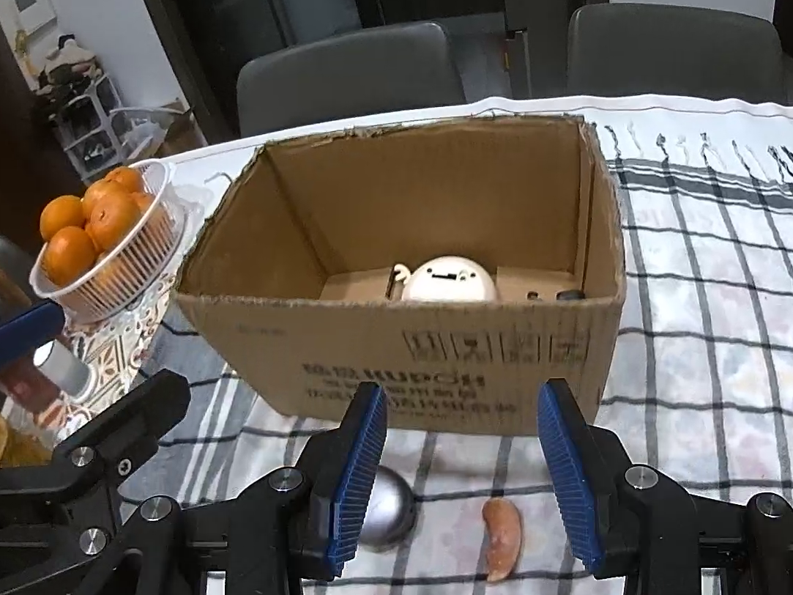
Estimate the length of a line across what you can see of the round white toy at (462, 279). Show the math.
Real size ≈ 6.5 cm
Endpoints: (406, 279), (493, 279)
Size in the image = 493 - 406 = 87 px
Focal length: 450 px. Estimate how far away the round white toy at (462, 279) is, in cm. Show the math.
Depth = focal length * real size / size in the image = 450 * 6.5 / 87 = 33.6 cm
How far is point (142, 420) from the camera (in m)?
0.099
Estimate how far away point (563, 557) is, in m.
0.227
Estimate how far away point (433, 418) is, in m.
0.270
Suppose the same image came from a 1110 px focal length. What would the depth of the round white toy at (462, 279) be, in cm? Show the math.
Depth = focal length * real size / size in the image = 1110 * 6.5 / 87 = 82.9 cm
